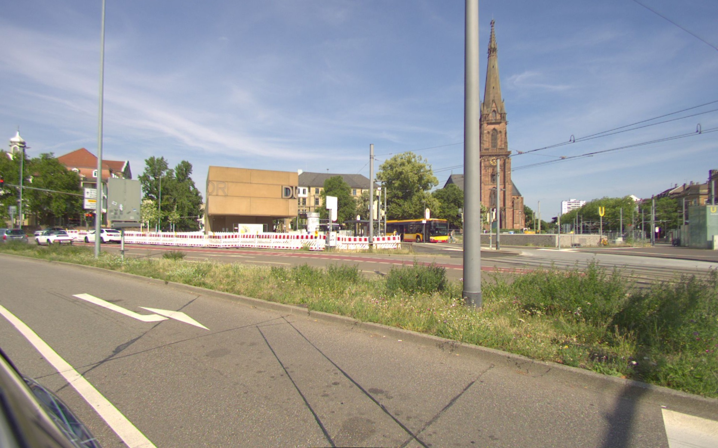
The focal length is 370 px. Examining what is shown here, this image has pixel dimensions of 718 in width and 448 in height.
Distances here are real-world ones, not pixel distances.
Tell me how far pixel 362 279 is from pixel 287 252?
15.4m

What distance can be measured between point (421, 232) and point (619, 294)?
3987 cm

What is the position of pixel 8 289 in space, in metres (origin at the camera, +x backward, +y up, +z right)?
(-8.95, -1.56, -8.28)

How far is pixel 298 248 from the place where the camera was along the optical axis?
2421 cm

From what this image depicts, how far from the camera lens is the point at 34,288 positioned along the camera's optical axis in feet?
30.1

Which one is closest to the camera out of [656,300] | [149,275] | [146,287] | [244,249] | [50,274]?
[656,300]

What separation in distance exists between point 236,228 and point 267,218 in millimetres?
3720

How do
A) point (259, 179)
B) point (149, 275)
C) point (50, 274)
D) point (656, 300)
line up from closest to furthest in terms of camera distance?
point (656, 300) < point (149, 275) < point (50, 274) < point (259, 179)

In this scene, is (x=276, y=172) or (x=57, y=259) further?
(x=276, y=172)

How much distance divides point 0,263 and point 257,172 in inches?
957

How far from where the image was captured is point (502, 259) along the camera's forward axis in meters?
21.6

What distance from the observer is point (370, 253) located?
23.6 m

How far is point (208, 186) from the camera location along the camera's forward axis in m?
38.2

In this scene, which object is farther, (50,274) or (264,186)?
(264,186)

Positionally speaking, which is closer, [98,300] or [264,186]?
[98,300]

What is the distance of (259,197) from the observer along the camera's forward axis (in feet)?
128

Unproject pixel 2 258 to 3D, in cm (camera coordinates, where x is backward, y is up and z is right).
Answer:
(-1883, -176, -1770)

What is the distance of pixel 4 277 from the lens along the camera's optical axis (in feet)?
37.1

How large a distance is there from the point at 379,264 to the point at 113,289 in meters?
10.2

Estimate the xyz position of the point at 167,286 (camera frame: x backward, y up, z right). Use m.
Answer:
(-8.86, -1.48, -4.42)

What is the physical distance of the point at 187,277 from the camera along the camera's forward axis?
31.8 ft

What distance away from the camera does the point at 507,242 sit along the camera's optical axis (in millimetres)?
45407

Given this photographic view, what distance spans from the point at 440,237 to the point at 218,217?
2505 cm
